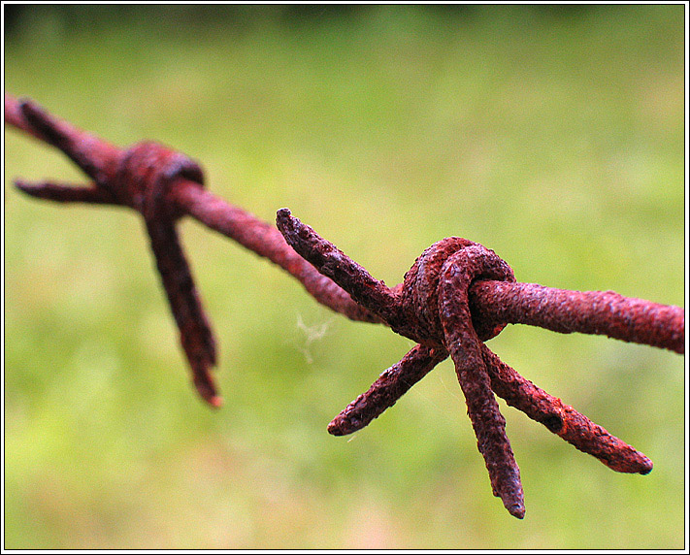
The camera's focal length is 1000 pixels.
The longest side of the barb seen at <462, 340> is approximately 0.036 m.
Judging by eye, the barb seen at <462, 340> is 0.077 m from the camera.
